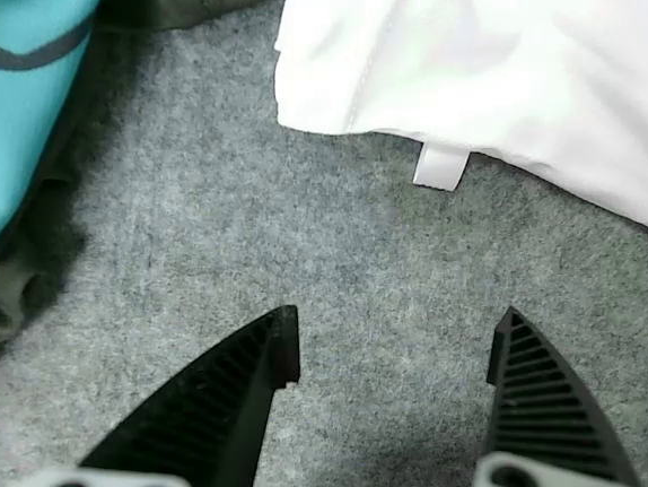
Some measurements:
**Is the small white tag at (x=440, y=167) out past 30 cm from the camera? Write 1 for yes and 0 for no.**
0

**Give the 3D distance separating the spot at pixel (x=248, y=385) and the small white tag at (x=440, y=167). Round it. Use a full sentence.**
The spot at pixel (x=248, y=385) and the small white tag at (x=440, y=167) sit about 10 cm from each other.

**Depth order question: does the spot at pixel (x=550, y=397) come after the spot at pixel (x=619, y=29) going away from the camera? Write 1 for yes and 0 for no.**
0

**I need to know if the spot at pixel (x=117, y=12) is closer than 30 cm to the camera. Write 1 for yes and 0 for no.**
1

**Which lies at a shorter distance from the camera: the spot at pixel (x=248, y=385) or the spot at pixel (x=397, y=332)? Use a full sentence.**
In this photo, of the spot at pixel (x=248, y=385) and the spot at pixel (x=397, y=332), the one closer to the camera is the spot at pixel (x=248, y=385).

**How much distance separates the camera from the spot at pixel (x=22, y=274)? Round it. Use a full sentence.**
The spot at pixel (x=22, y=274) lies at roughly 16 cm from the camera.

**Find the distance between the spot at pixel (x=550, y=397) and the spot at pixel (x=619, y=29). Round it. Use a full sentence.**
The spot at pixel (x=550, y=397) and the spot at pixel (x=619, y=29) are 12 cm apart.

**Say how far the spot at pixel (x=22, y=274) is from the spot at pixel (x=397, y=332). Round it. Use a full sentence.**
The spot at pixel (x=22, y=274) and the spot at pixel (x=397, y=332) are 13 cm apart.

